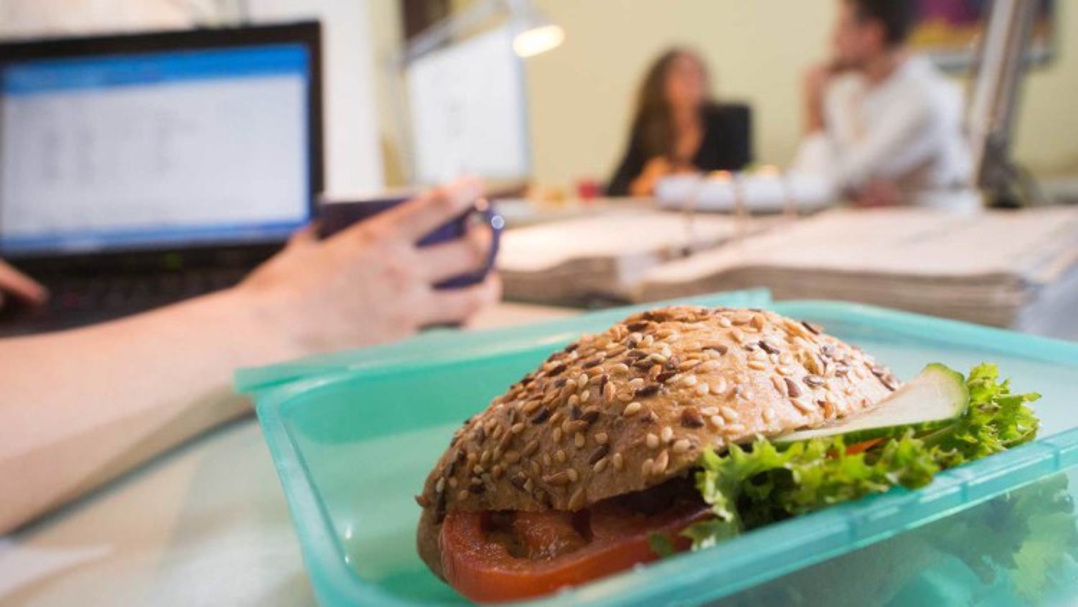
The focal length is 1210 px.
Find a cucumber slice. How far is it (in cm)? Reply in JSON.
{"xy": [901, 410], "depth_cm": 24.9}
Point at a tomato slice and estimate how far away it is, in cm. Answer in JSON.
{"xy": [552, 548], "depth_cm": 25.7}
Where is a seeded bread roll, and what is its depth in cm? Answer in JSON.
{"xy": [646, 410], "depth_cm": 25.1}
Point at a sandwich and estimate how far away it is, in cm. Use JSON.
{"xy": [671, 449], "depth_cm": 24.1}
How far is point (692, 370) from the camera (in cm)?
26.1
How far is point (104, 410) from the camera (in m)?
0.357
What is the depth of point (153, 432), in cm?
37.2
